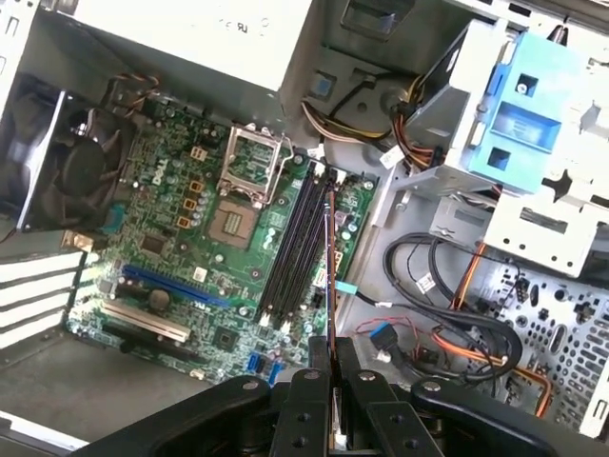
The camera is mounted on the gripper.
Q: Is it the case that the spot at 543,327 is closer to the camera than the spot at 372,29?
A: no
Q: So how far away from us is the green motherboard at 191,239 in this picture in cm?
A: 36.9 centimeters
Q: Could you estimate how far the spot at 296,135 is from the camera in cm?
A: 37.4 centimeters
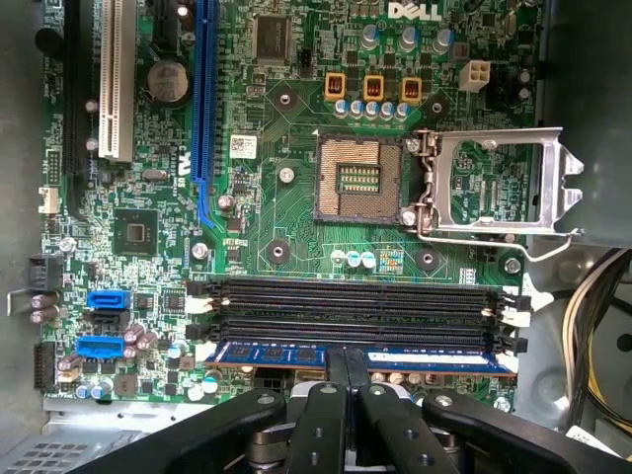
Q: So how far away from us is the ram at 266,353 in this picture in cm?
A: 18.5 centimeters
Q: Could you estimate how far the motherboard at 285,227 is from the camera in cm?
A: 19.5 centimeters
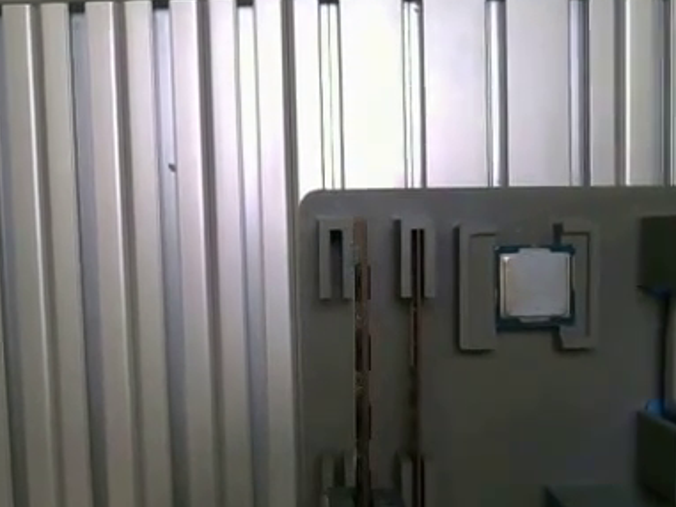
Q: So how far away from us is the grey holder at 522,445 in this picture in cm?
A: 33.3 centimeters
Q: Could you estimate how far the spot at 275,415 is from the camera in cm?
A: 33.5 centimeters
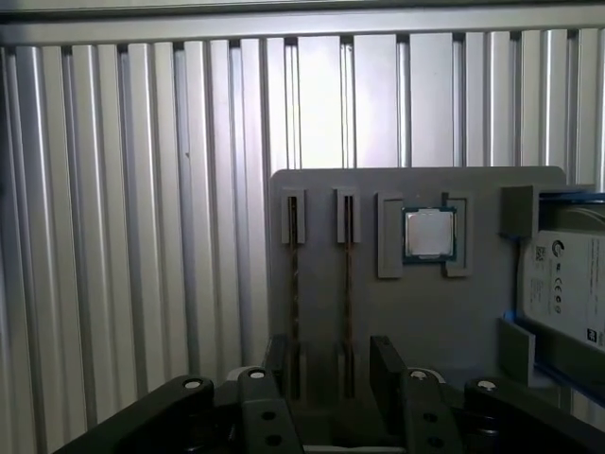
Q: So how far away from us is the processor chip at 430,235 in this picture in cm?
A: 24.9 centimeters
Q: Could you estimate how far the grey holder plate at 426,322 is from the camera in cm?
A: 26.5 centimeters
